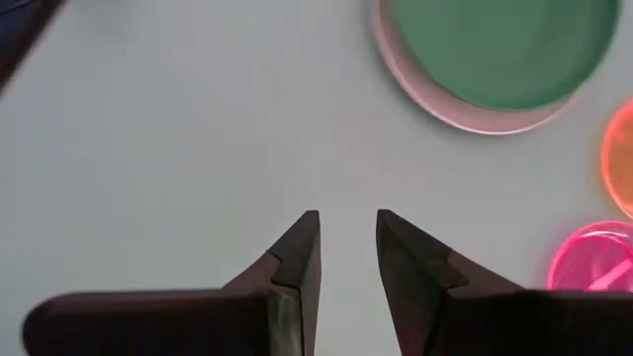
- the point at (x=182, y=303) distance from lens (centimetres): 3.6
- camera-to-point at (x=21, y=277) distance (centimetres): 28.8
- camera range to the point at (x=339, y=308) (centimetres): 32.7
